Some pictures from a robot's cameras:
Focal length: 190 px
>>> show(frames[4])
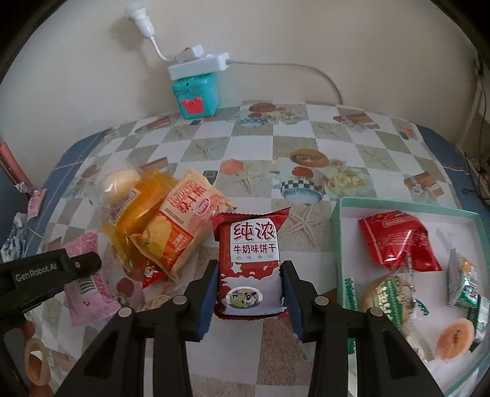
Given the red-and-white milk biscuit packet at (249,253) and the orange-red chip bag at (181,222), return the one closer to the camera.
The red-and-white milk biscuit packet.

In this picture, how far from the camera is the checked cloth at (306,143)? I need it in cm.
25.8 centimetres.

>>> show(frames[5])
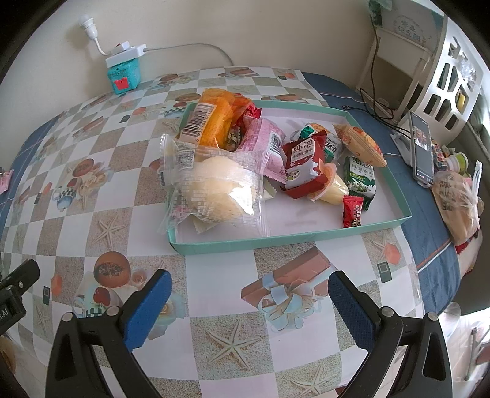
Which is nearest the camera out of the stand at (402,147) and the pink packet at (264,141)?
The pink packet.

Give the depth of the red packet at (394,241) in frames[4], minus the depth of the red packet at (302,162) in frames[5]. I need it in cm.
-7.3 centimetres.

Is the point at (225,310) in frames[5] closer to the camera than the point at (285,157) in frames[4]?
Yes.

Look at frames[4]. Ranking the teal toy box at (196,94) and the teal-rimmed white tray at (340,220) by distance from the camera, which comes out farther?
The teal toy box.

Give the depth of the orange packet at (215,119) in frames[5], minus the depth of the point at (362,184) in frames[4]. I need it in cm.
-3.1 centimetres.

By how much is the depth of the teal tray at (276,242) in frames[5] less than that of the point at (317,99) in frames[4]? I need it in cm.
17.0 centimetres.

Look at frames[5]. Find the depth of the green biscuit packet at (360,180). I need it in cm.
20.3 centimetres.

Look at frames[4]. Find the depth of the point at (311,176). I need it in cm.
22.0 centimetres.

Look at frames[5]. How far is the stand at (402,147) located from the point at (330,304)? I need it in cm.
40.4 centimetres.

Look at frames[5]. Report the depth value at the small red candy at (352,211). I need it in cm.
18.9 centimetres.

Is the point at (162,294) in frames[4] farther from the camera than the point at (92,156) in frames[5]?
No.

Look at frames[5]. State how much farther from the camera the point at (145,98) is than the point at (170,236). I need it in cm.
17.3 centimetres.

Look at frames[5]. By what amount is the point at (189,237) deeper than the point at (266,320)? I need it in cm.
3.2 centimetres.

